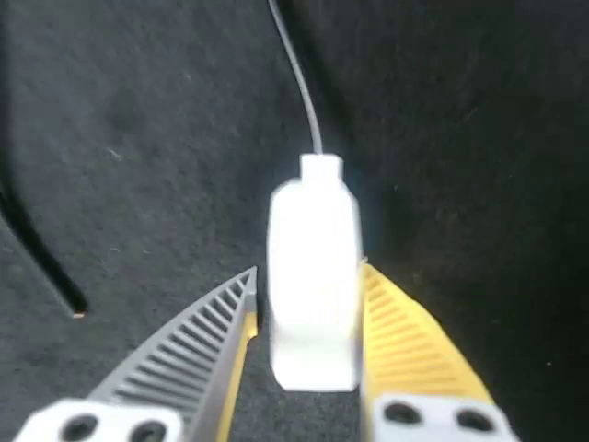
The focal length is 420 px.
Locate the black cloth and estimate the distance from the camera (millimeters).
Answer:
(111, 110), 119 millimeters

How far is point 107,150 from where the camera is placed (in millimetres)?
122

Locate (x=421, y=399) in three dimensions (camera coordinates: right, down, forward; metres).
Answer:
(0.025, 0.033, 0.076)

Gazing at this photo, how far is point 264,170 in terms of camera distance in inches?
4.78

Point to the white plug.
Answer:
(313, 239)

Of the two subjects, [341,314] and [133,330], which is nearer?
[341,314]

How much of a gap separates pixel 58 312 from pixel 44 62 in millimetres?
77

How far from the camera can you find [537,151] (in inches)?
4.59

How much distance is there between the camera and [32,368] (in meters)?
0.141

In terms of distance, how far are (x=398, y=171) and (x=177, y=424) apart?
0.085 metres

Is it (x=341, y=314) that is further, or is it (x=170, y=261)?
(x=170, y=261)

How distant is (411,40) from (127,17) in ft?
0.251

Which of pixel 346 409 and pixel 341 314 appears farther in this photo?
pixel 346 409

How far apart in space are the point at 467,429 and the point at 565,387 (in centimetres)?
8.6

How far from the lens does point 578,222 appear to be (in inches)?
4.74

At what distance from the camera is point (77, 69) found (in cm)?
11.7

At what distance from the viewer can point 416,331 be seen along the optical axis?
0.322ft

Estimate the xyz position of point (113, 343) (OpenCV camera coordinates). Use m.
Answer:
(-0.056, 0.042, 0.137)

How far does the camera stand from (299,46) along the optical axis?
0.114 metres
